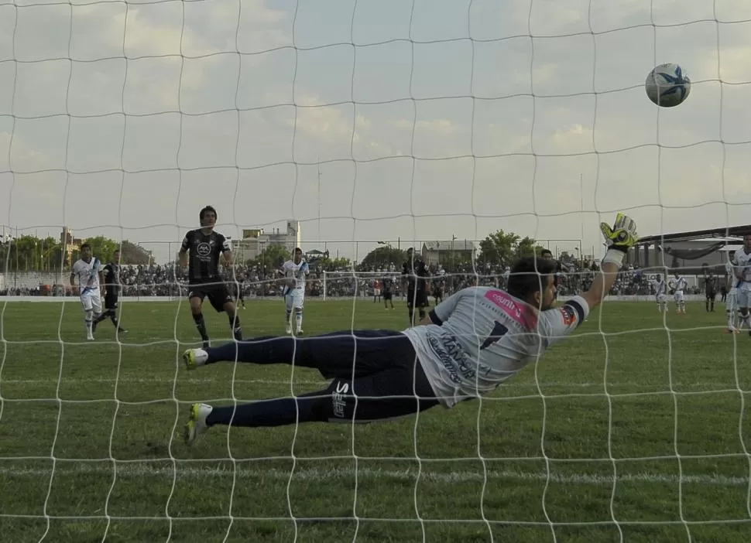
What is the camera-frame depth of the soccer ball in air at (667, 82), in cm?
422.3
